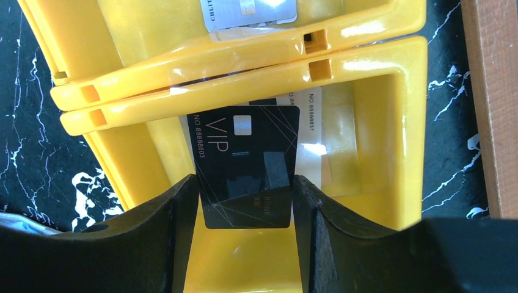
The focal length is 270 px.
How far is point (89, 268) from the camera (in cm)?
5.2
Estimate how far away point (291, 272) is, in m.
0.174
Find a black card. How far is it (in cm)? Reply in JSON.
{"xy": [243, 135], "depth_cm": 12.8}
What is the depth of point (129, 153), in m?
0.167
